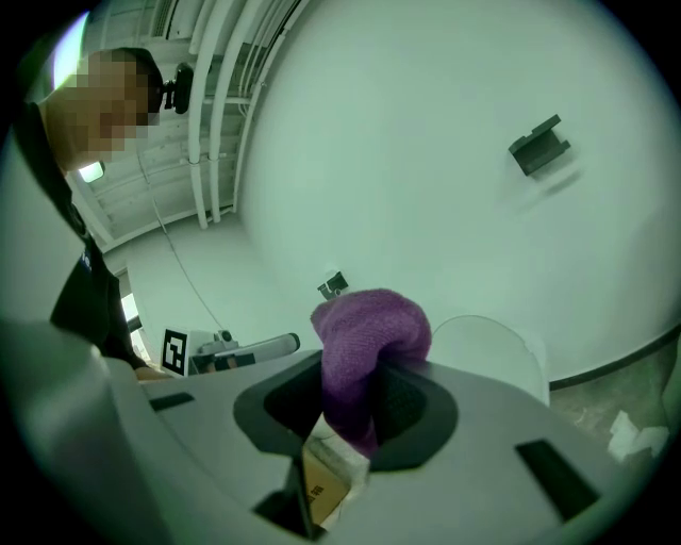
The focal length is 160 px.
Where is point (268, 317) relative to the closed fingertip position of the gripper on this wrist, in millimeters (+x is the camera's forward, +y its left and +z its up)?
(1571, 876, -459)

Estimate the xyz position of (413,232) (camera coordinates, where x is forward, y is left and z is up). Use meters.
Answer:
(0.607, -0.269, 0.161)

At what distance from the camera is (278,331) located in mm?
1677

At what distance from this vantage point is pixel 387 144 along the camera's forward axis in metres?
0.52

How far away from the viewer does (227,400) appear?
39 mm

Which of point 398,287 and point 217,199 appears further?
point 217,199

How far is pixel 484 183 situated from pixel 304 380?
0.64 m

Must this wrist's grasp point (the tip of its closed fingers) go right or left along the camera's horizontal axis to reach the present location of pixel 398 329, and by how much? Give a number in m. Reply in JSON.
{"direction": "right", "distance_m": 0.034}

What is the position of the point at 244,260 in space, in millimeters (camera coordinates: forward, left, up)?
(1744, 1238, 150)

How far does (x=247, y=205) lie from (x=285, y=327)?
1.44m

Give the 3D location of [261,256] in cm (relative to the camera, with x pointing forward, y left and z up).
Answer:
(176.8, 101.4, 19.8)

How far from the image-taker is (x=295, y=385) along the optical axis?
0.07m

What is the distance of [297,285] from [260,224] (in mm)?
744

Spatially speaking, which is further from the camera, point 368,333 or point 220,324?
point 220,324

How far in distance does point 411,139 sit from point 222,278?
6.659 feet

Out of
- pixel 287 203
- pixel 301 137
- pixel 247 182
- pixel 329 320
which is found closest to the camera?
pixel 329 320

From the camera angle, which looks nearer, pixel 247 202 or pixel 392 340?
pixel 392 340

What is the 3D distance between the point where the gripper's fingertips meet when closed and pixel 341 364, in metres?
0.04

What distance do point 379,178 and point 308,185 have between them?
467mm

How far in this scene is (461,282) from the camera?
54.7cm

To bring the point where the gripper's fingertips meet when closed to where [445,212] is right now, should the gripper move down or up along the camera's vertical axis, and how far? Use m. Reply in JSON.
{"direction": "up", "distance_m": 0.268}

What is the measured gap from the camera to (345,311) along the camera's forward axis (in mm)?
91

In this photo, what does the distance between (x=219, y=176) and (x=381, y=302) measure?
2.37 metres

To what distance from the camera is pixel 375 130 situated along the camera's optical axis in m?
0.52

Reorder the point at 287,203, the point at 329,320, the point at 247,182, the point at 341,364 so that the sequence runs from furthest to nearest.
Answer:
the point at 247,182, the point at 287,203, the point at 329,320, the point at 341,364

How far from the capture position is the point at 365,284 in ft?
2.91

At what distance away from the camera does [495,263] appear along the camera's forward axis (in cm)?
43.6
